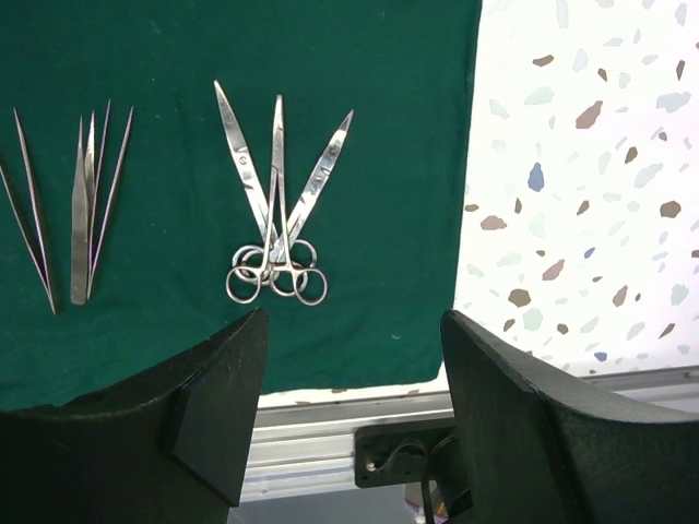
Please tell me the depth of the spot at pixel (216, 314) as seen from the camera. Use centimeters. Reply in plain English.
31.4 cm.
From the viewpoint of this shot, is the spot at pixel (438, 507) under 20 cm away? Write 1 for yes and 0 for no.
0
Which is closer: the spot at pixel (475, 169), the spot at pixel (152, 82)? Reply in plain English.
Should be the spot at pixel (152, 82).
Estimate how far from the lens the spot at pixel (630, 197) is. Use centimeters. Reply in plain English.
32.8 cm or so.
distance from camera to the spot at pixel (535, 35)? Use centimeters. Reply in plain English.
26.8 cm.
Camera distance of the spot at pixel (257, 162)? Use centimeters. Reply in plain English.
About 27.6 cm from the camera.
